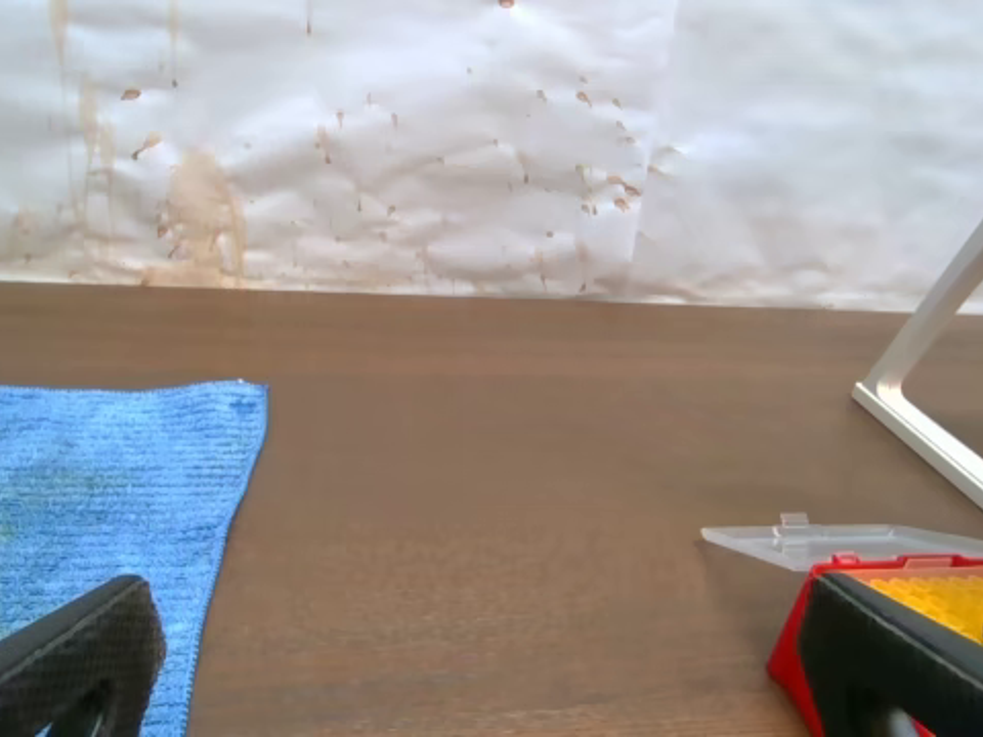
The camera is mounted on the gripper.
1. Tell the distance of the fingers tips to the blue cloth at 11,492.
The blue cloth at 11,492 is 34.4cm away.
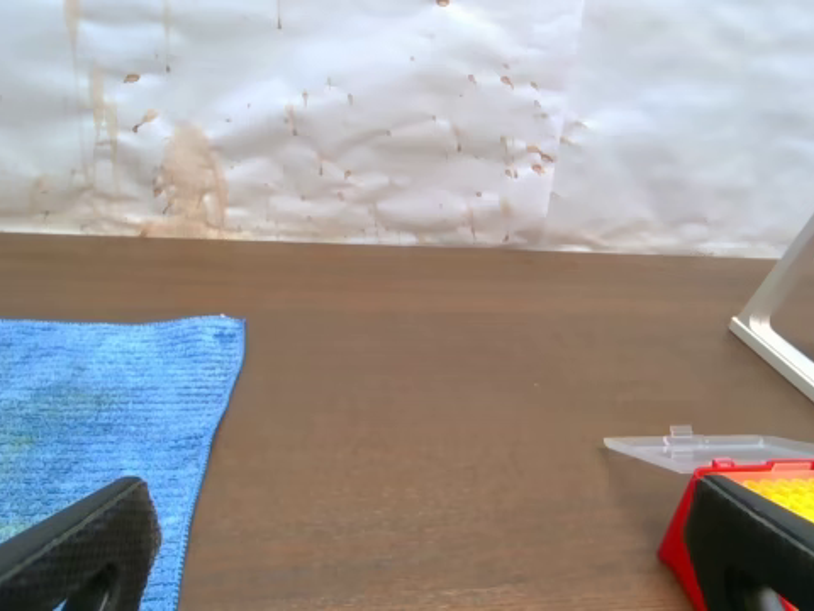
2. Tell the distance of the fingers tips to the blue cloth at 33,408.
The blue cloth at 33,408 is 34.3cm away.
